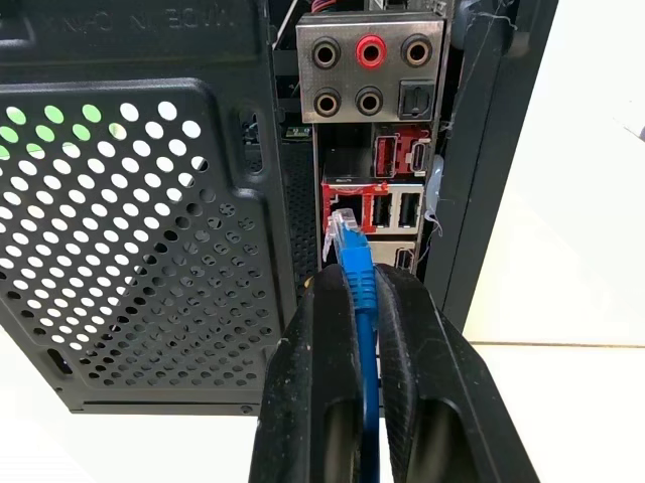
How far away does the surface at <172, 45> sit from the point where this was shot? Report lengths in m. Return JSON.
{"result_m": 0.100}
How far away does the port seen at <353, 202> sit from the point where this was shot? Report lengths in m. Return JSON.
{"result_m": 0.133}
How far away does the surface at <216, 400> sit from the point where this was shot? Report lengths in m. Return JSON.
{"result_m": 0.199}
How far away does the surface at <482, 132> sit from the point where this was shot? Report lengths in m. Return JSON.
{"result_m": 0.112}
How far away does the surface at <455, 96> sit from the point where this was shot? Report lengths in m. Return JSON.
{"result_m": 0.108}
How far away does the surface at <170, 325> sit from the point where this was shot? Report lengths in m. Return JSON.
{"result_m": 0.164}
